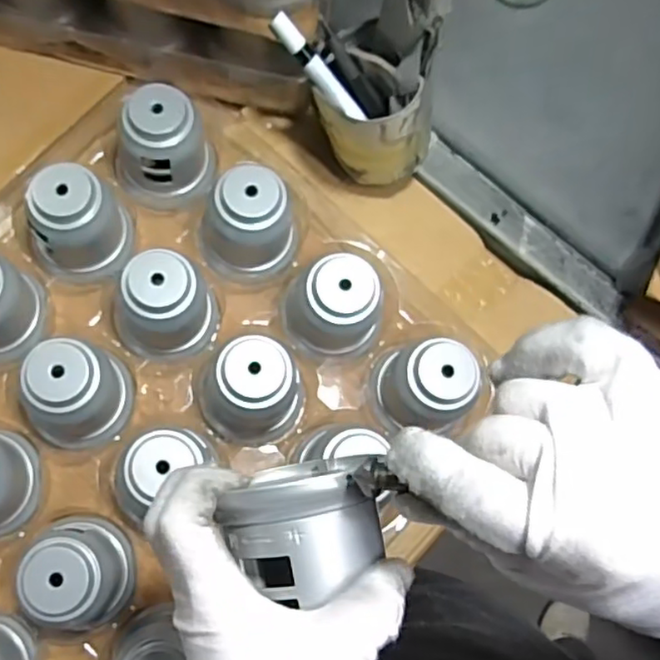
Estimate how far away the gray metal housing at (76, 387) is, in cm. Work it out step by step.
Endpoints: (18, 393), (133, 393)
Actual span: about 9.3 cm
Apparent span = 133 - 18 = 115 px
Focal length: about 630 px
Distance = focal length * actual span / apparent span = 630 * 9.3 / 115 = 50.9 cm
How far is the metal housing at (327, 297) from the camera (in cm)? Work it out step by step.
Endpoints: (335, 252), (335, 355)
Actual span: about 8.9 cm
Apparent span = 355 - 252 = 103 px
Distance = focal length * actual span / apparent span = 630 * 8.9 / 103 = 54.4 cm
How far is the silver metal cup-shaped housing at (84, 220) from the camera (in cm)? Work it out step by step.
Endpoints: (77, 163), (77, 277)
Actual span: about 9.8 cm
Apparent span = 277 - 163 = 114 px
Distance = focal length * actual span / apparent span = 630 * 9.8 / 114 = 54.2 cm
